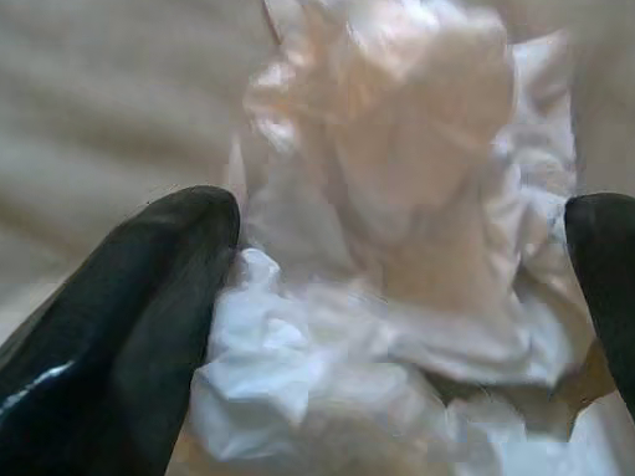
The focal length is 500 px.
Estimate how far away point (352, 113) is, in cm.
8.9
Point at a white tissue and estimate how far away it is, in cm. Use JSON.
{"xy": [410, 178], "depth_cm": 9.1}
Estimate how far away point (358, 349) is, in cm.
8.7
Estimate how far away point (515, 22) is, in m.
0.12
